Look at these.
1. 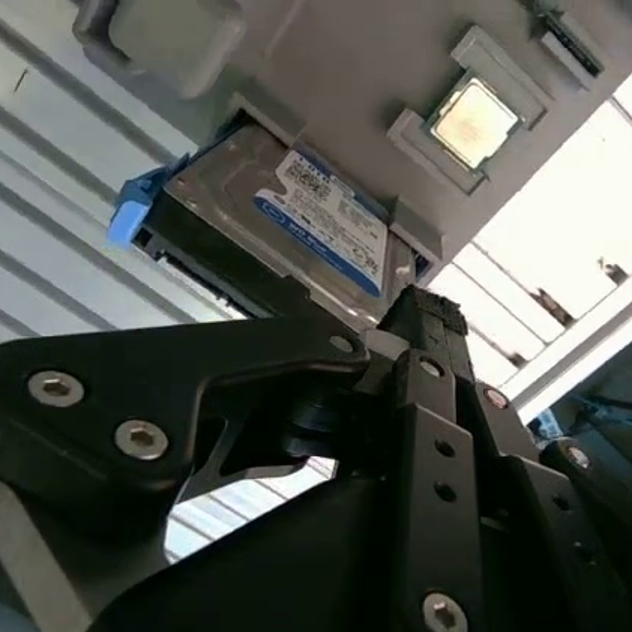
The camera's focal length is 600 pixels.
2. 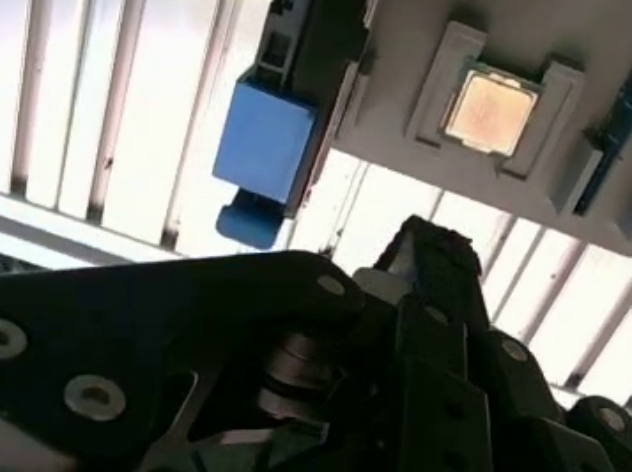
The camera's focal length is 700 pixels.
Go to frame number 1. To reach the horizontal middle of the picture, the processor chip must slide left.
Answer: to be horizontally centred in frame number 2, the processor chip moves left.
